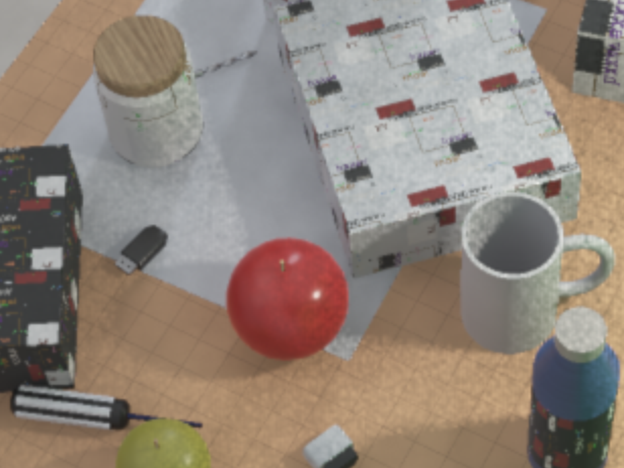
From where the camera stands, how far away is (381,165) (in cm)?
131.7

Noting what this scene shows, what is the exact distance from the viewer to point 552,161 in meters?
1.310

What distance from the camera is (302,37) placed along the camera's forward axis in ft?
4.522

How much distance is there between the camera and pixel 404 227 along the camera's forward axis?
51.26 inches

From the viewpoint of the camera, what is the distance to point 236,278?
1.274 metres

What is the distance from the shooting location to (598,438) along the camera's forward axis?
119.8 centimetres

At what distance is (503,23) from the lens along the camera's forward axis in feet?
4.508

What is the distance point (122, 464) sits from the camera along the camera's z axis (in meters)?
1.228

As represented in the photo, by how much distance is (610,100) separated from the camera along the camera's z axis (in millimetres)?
1407
